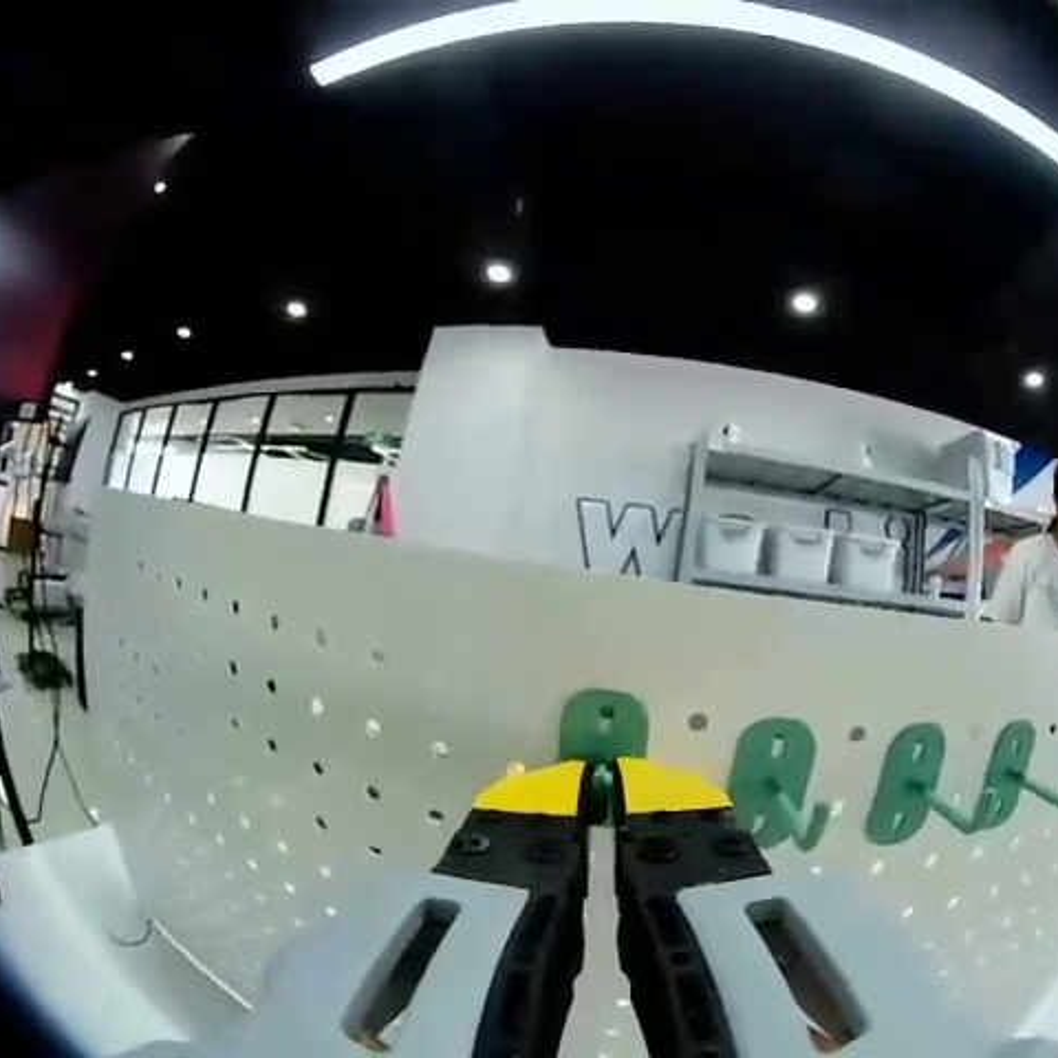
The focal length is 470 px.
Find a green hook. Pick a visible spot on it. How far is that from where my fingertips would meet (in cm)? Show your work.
Where the fingertips would meet: at (640, 735), depth ≈ 12.8 cm
Green hook: at (600, 724), depth ≈ 12.7 cm
Ahead = object depth - fingertip depth = 12.7 - 12.8 = -0.1 cm
Right of the fingertips ≈ -1.2 cm
Down from the fingertips ≈ -0.4 cm
Distance = sqrt(ahead^2 + right^2 + down^2) = sqrt((-0.1)^2 + (-1.2)^2 + (-0.4)^2) = 1.3 cm
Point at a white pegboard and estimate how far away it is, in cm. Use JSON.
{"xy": [287, 684], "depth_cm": 13.9}
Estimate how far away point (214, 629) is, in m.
0.15
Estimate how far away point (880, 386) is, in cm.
262.3
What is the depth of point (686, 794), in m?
0.09
